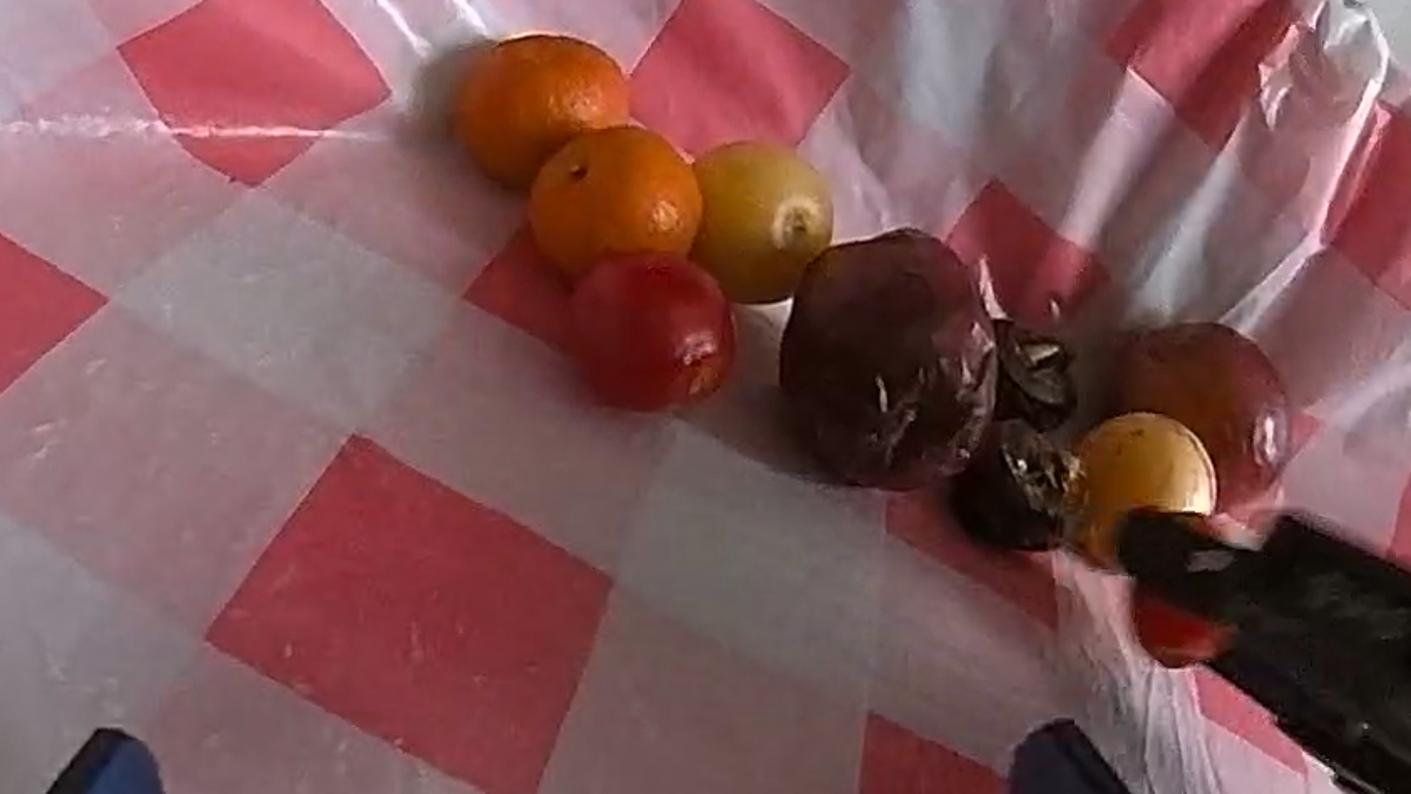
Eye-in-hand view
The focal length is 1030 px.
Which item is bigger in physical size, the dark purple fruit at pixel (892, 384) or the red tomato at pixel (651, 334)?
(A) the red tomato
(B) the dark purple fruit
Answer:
(B)
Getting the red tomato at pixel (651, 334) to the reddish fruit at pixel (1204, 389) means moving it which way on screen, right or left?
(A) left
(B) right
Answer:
(B)
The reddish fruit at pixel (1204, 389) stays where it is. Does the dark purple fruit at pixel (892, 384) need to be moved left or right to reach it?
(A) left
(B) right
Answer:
(B)
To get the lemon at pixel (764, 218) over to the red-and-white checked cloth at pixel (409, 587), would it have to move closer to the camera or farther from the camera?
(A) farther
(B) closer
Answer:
(B)
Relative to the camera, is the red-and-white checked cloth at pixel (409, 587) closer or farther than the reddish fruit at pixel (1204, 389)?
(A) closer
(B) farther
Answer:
(A)
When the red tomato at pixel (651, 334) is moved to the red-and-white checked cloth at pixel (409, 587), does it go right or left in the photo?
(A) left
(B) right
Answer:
(A)
